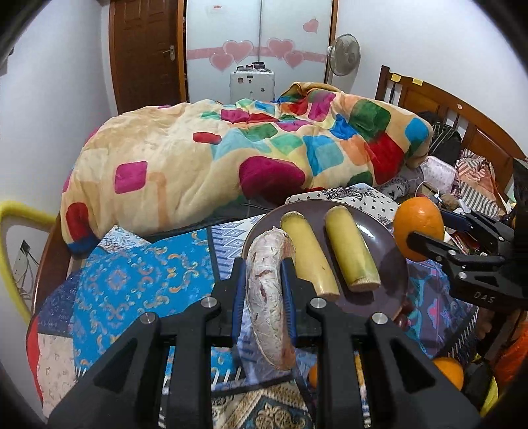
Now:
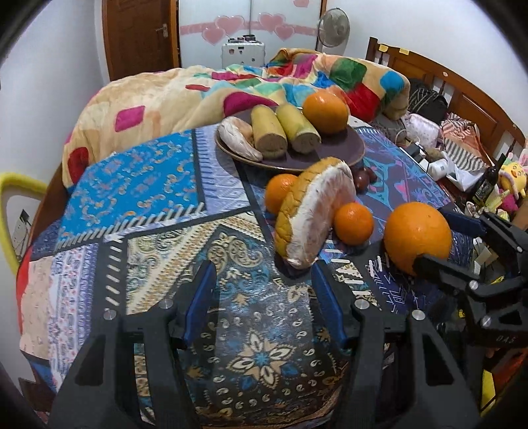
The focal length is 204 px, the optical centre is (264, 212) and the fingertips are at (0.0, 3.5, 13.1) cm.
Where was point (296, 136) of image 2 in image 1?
[356, 284]
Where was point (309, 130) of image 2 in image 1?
[372, 278]
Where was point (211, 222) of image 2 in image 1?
[253, 392]
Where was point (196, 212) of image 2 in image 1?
[236, 379]
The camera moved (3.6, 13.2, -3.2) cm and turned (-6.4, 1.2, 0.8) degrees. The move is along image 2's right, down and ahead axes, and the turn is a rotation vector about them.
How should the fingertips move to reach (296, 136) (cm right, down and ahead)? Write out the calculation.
In image 1: (356, 284)
Lens distortion: too large to triangulate
Depth ≈ 21.0 cm
Right of the camera ≈ 3.5 cm
Down from the camera ≈ -8.3 cm
From the fingertips = (right, down, depth) - fingertips = (3.5, -8.3, 21.0) - (0.0, 3.5, 13.1) = (3.5, -11.8, 7.9) cm
Would closing now pinch that exact spot? no
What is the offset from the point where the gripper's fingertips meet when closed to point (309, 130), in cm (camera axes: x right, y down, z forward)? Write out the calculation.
In image 1: (372, 278)
Lens distortion: too large to triangulate
Depth ≈ 20.6 cm
Right of the camera ≈ 4.9 cm
Down from the camera ≈ -9.0 cm
From the fingertips = (right, down, depth) - fingertips = (4.9, -9.0, 20.6) - (0.0, 3.5, 13.1) = (4.9, -12.5, 7.5) cm
Would closing now pinch that exact spot? no
